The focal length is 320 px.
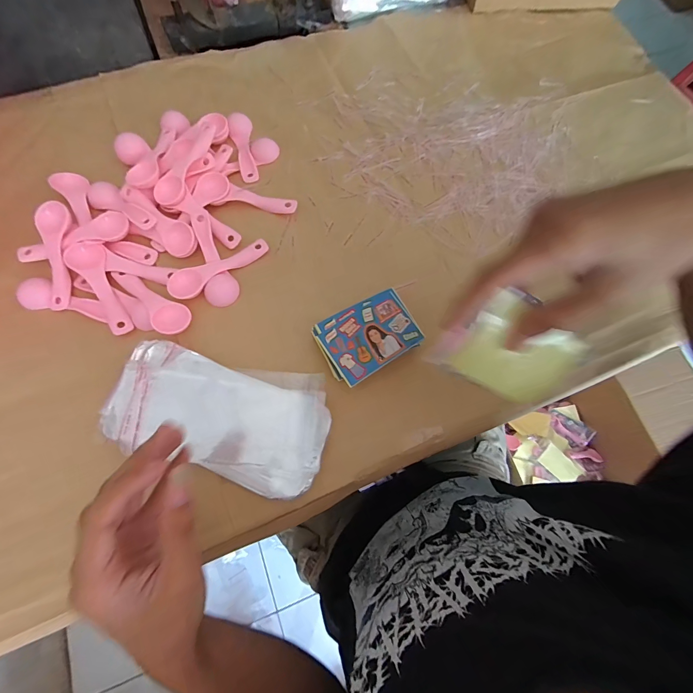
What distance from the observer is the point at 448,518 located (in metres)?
0.37

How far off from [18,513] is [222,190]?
374mm

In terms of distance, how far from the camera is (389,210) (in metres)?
0.39

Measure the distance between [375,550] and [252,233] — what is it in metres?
0.42

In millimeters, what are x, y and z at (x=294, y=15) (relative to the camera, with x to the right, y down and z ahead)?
(-79, -495, 481)

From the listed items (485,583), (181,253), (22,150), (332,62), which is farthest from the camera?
(332,62)

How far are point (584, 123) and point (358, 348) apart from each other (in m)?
0.45

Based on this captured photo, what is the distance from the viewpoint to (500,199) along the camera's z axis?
401 mm

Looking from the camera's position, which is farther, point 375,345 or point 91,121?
point 91,121

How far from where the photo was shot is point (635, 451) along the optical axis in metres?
0.78

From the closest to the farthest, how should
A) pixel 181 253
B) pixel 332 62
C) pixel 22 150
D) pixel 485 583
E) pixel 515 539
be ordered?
1. pixel 485 583
2. pixel 515 539
3. pixel 181 253
4. pixel 22 150
5. pixel 332 62

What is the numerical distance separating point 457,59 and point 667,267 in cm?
44.8

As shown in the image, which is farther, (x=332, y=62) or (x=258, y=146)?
(x=332, y=62)

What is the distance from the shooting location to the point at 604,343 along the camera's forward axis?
1.341 feet

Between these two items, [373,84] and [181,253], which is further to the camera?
[373,84]

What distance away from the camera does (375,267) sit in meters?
0.37

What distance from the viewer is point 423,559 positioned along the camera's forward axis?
319 millimetres

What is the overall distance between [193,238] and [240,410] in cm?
19.5

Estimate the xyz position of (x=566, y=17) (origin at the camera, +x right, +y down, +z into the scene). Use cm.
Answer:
(35.9, -53.6, 52.3)

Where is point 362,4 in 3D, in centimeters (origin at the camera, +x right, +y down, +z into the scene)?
(2.4, -52.9, 49.6)

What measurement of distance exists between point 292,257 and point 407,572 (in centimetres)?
34.9

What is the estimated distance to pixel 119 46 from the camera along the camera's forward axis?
46.3 cm

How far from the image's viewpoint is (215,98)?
17.20 inches
